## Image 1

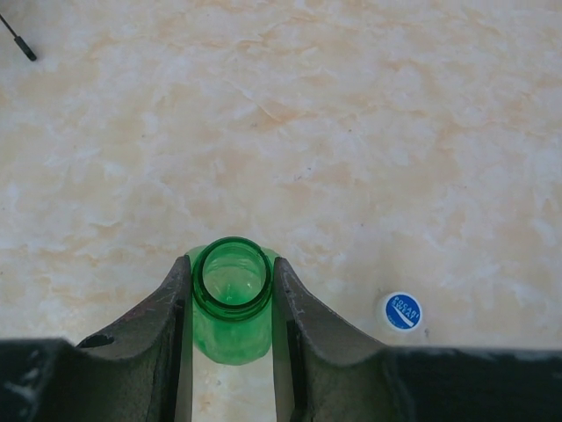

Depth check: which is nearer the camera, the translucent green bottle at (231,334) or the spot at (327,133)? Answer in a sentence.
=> That would be the translucent green bottle at (231,334).
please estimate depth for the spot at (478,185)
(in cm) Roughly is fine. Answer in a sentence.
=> The camera is 34 cm from the spot at (478,185).
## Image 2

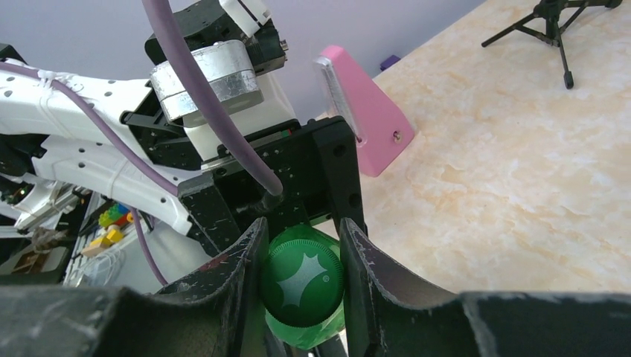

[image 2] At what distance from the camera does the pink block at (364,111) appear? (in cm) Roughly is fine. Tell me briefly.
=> Depth: 47 cm.
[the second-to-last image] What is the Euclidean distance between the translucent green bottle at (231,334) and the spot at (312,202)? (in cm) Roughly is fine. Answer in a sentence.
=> The distance is about 19 cm.
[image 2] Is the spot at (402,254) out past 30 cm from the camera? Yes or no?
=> yes
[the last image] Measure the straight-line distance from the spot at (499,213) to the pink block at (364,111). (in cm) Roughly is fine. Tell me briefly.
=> approx 22 cm
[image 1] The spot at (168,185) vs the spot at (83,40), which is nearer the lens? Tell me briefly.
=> Should be the spot at (168,185).
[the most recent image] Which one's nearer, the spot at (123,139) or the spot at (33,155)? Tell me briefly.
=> Going with the spot at (123,139).
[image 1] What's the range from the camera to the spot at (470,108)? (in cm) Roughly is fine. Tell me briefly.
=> Maybe 37 cm.
